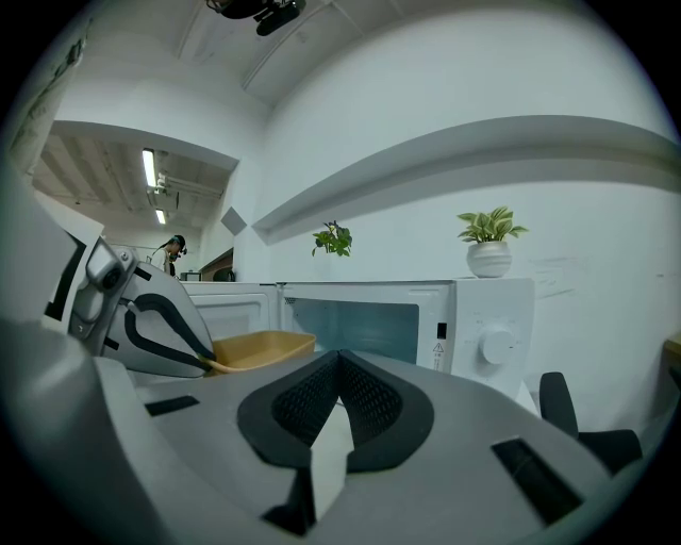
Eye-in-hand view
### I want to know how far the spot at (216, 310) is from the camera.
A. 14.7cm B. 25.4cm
B.

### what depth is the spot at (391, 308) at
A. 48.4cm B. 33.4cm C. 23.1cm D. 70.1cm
A.

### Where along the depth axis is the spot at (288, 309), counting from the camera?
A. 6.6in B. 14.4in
B.

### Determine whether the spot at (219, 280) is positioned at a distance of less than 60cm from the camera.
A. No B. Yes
A.

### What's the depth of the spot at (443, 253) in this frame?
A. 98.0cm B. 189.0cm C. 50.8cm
C.

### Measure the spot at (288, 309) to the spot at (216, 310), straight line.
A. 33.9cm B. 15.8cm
B.

